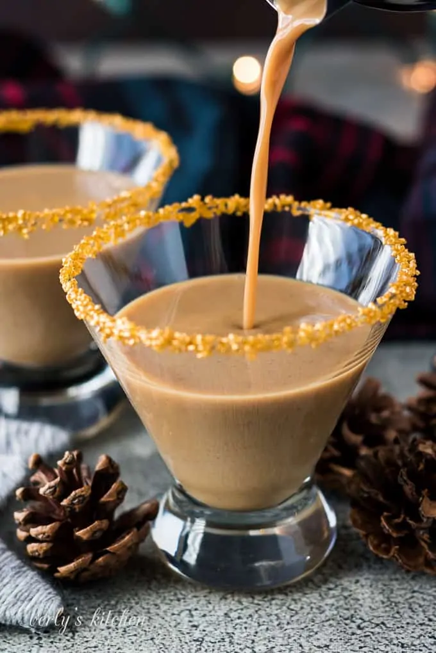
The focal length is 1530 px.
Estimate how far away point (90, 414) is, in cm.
59.4
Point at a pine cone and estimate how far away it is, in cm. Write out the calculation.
Location: (79, 519)
Endpoints: (31, 481), (131, 554)
Apparent size = sqrt((131 - 31)^2 + (554 - 481)^2) = 124 px
True size ≈ 4.0 cm
Depth = focal length * true size / apparent size = 1530 * 4.0 / 124 = 49.4 cm
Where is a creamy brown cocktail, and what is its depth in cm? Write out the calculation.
Location: (239, 395)
Endpoints: (209, 505), (270, 276)
Apparent size = sqrt((270 - 209)^2 + (505 - 276)^2) = 237 px
True size ≈ 7.5 cm
Depth = focal length * true size / apparent size = 1530 * 7.5 / 237 = 48.4 cm
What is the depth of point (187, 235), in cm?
53.8
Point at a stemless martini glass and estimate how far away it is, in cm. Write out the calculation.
Location: (240, 376)
Endpoints: (237, 196), (240, 588)
Apparent size = sqrt((240 - 237)^2 + (588 - 196)^2) = 392 px
True size ≈ 12.9 cm
Depth = focal length * true size / apparent size = 1530 * 12.9 / 392 = 50.3 cm
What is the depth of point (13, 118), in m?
0.660
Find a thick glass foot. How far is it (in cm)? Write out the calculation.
Location: (245, 540)
Endpoints: (154, 541), (335, 539)
Apparent size = sqrt((335 - 154)^2 + (541 - 539)^2) = 181 px
True size ≈ 5.9 cm
Depth = focal length * true size / apparent size = 1530 * 5.9 / 181 = 49.9 cm
